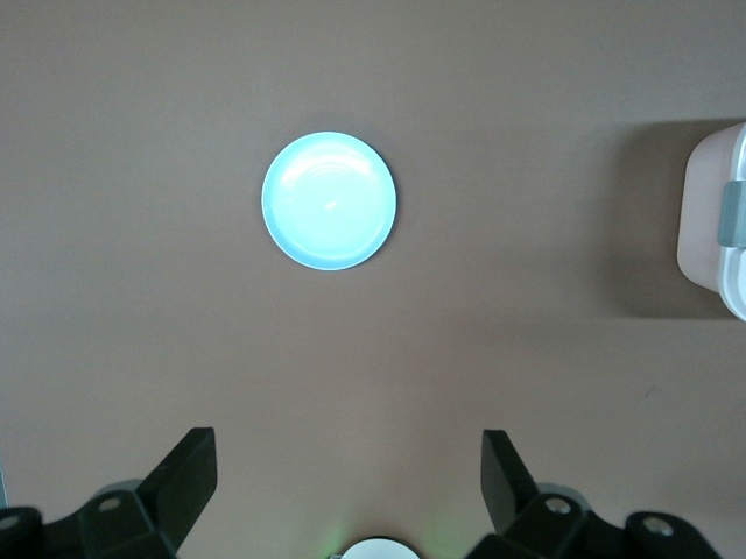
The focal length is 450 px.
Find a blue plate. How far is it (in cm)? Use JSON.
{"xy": [328, 192], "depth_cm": 62.5}
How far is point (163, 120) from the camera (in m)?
0.634
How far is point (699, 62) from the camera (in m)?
0.553
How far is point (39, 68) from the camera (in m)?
0.638
